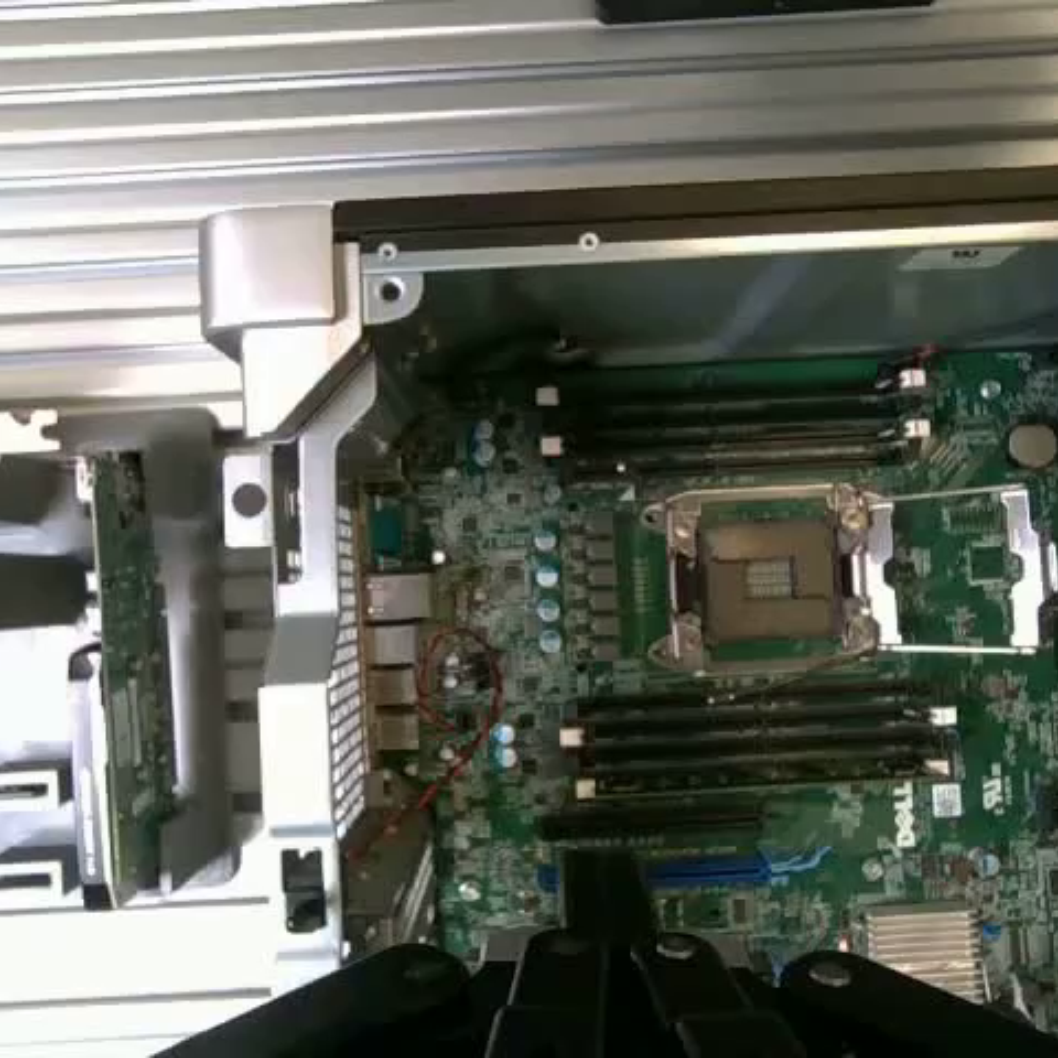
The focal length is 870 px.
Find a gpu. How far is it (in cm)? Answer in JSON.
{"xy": [131, 662], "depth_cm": 31.5}
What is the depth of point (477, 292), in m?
0.24
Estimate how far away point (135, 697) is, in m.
0.32
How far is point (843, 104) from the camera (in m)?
0.39
